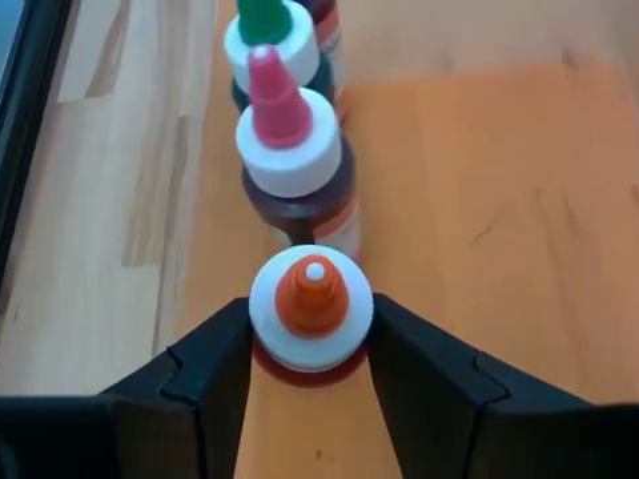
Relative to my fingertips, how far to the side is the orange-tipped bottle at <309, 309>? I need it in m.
0.003 to the left
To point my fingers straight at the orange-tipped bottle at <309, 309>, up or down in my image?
up
